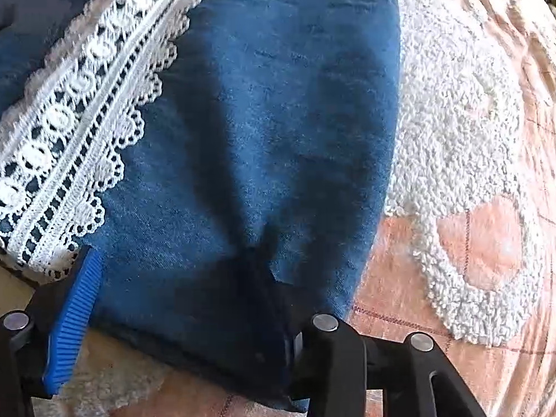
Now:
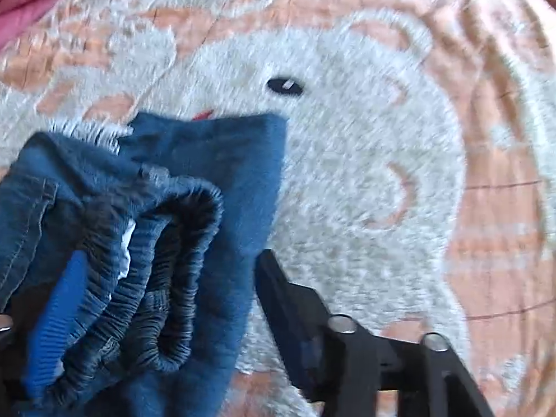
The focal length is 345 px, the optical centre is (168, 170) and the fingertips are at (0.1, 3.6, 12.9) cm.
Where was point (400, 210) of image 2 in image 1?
[487, 109]
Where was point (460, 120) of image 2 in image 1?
[516, 71]
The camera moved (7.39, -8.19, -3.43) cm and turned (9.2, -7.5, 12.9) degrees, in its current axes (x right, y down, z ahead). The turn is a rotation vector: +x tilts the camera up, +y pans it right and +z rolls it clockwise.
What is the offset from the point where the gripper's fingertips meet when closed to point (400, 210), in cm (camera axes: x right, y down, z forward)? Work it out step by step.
Same point in image 1: (487, 109)
Lens distortion: too large to triangulate
Estimated depth ≈ 15.4 cm
Right of the camera ≈ 12.5 cm
Down from the camera ≈ 2.2 cm
Offset = (right, down, depth) − fingertips = (12.5, 2.2, 15.4) − (0.1, 3.6, 12.9) = (12.4, -1.4, 2.5) cm
Between the fingers? no
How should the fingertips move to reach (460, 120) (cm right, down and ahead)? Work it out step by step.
Same point in image 1: (516, 71)
Lens distortion: too large to triangulate
Estimated depth ≈ 16.7 cm
Right of the camera ≈ 19.6 cm
Down from the camera ≈ -3.4 cm
Offset = (right, down, depth) − fingertips = (19.6, -3.4, 16.7) − (0.1, 3.6, 12.9) = (19.5, -7.0, 3.8) cm
Between the fingers? no
